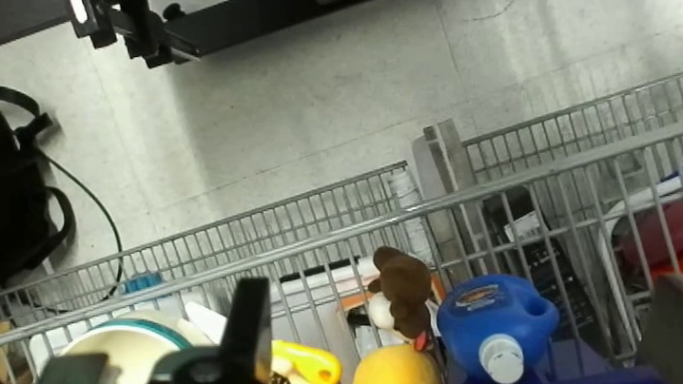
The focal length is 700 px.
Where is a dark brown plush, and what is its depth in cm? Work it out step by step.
Position in the image: (404, 279)
Edge pixels: (378, 249), (430, 324)
Apparent span = sqrt((430 - 378)**2 + (324 - 249)**2) = 91 px
Actual span ~ 6.6 cm
Distance from the camera = focal length * actual span / apparent span = 700 * 6.6 / 91 = 50.8 cm
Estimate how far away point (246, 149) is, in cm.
124.7
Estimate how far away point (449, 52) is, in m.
1.180
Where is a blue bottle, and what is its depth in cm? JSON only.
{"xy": [497, 320], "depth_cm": 42.5}
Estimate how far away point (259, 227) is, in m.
1.185
